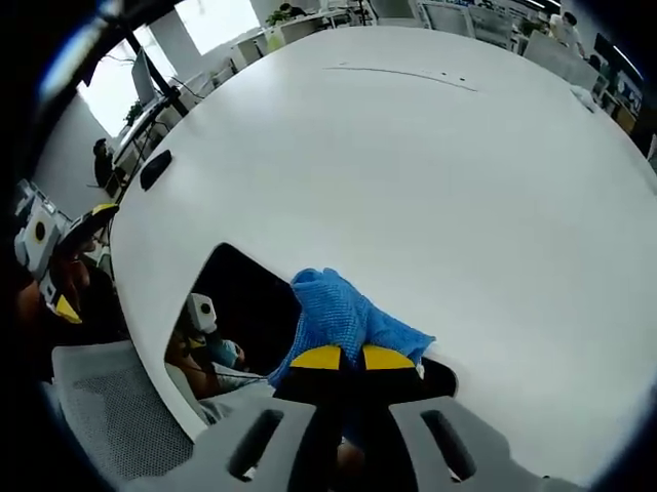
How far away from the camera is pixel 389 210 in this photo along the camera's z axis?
16.7 cm

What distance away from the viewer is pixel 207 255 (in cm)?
19.1

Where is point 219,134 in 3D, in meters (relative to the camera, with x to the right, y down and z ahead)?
(-0.212, -0.202, 0.302)

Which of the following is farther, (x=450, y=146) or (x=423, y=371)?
(x=450, y=146)

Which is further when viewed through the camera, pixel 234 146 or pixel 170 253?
pixel 234 146

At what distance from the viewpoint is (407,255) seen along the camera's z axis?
0.15m

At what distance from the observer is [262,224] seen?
18.9 cm

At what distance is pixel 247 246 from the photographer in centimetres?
18.2

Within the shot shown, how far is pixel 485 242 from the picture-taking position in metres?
0.14

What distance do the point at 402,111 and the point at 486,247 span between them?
0.19 metres

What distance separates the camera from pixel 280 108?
28.4 cm

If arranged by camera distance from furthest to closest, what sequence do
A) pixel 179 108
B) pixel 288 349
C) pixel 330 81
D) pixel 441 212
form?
pixel 179 108 → pixel 330 81 → pixel 441 212 → pixel 288 349

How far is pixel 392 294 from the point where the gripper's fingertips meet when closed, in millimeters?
37

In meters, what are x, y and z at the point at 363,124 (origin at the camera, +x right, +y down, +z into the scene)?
(0.029, -0.144, 0.220)

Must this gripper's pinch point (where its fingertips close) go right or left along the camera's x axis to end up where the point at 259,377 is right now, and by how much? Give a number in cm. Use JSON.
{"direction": "left", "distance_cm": 6.9}

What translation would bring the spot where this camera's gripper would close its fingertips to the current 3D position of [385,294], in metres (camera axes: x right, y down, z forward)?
(0.020, -0.024, 0.014)

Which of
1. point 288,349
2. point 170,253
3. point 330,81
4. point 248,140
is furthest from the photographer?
point 330,81

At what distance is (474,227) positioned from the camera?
0.479 ft

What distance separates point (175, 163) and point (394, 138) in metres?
0.41

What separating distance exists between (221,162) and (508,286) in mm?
354

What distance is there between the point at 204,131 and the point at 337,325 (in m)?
0.46

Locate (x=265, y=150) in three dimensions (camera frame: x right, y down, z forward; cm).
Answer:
(-9.2, -12.3, 23.8)

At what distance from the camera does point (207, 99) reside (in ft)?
1.56

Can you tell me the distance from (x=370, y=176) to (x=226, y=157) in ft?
0.69

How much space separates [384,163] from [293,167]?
0.09 metres

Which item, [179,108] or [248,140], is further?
[179,108]

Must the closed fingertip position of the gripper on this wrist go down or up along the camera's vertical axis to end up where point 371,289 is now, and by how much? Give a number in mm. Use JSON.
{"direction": "up", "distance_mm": 27}
